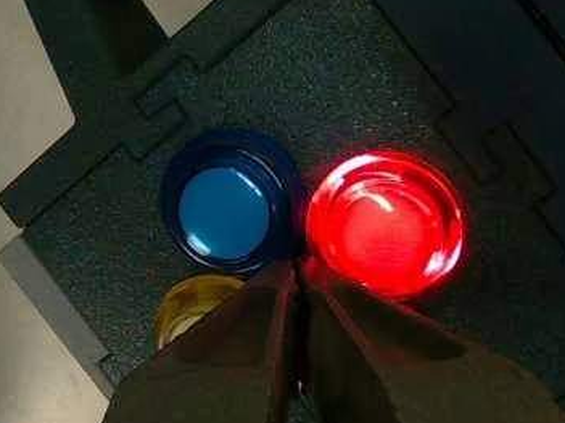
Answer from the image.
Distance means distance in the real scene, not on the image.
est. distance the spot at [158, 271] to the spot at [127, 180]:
0.9 inches.
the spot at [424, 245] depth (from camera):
5.4 inches.
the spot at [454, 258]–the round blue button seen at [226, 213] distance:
1.8 inches.
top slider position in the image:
Not in frame.
